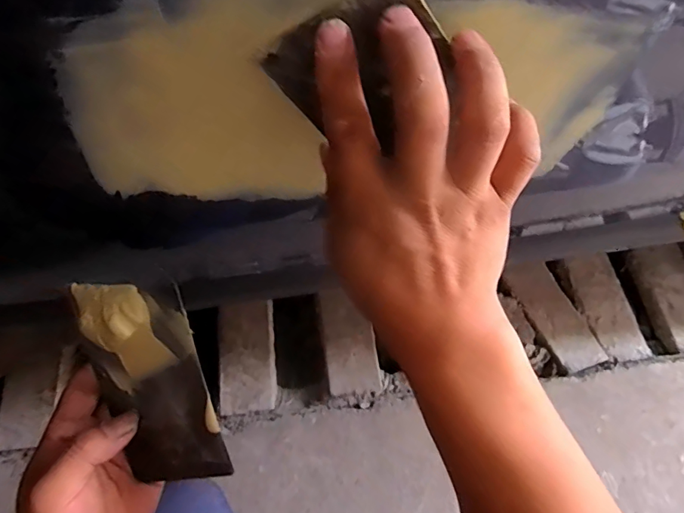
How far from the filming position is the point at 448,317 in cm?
20.8

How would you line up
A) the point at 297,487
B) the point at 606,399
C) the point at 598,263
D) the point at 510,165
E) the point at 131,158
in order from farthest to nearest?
the point at 598,263 → the point at 606,399 → the point at 297,487 → the point at 131,158 → the point at 510,165

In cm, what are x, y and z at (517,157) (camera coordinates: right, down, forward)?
(7.9, -4.5, 20.4)

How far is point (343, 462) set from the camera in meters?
0.785

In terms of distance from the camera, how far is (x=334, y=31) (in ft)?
0.634

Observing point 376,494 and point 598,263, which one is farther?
point 598,263

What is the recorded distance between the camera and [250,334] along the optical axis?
0.899 m

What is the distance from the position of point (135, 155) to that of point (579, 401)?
2.837 ft

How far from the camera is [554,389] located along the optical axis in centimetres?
85.1

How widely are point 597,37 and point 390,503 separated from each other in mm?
753

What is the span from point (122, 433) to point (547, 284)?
870mm

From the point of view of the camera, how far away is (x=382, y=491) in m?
0.773

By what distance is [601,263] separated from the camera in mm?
973

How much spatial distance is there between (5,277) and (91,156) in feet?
1.726

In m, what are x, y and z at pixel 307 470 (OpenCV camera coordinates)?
(-0.060, 0.365, 0.767)

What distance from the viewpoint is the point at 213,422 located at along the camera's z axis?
272mm

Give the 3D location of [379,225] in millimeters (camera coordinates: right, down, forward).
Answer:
(17, -14, 200)

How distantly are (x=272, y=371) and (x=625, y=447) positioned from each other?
642 mm

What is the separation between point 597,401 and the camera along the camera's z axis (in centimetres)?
83.2

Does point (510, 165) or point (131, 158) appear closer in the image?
point (510, 165)

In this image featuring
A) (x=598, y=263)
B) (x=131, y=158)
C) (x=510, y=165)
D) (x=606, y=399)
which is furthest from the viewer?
(x=598, y=263)

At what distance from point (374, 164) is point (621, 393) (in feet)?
2.859
